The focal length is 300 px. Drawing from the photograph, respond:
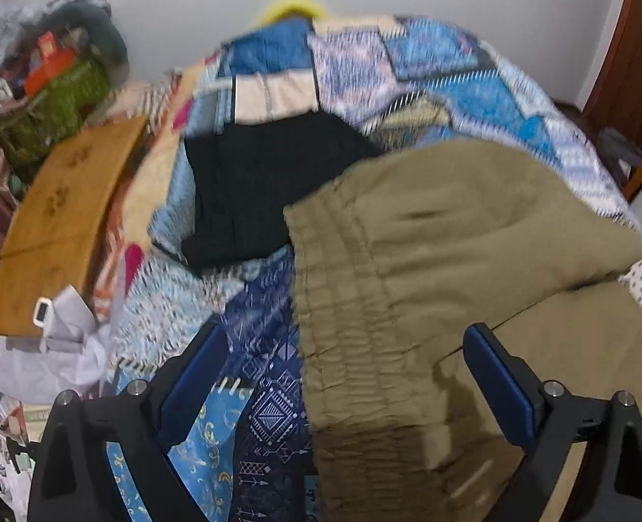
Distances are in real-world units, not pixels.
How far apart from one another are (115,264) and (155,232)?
0.16 meters

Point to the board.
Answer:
(55, 232)

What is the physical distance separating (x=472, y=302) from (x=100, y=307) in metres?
0.46

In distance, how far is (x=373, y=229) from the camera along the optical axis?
0.21 meters

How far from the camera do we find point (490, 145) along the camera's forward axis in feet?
0.85

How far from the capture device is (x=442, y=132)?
280mm

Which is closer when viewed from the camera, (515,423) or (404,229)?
(515,423)

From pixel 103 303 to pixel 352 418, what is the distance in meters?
0.40

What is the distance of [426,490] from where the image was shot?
0.10 m

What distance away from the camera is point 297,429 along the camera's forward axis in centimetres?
15.2

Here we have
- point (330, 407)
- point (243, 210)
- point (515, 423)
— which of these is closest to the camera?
point (515, 423)

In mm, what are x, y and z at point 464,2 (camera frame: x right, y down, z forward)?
(707, -1322, 935)

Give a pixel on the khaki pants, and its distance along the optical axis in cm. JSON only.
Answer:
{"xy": [463, 270], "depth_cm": 15.2}

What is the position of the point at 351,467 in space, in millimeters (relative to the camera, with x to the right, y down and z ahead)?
(12, 93, 108)

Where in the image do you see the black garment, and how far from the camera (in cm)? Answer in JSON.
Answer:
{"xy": [266, 193], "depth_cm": 35.3}

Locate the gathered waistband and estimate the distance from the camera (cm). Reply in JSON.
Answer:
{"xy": [343, 318], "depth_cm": 15.8}

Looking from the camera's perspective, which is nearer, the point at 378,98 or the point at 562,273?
the point at 562,273

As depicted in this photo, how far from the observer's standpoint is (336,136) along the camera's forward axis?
1.298 ft

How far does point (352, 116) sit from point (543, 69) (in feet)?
6.30

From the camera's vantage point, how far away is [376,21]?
536 millimetres

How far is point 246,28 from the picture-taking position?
103.3 cm
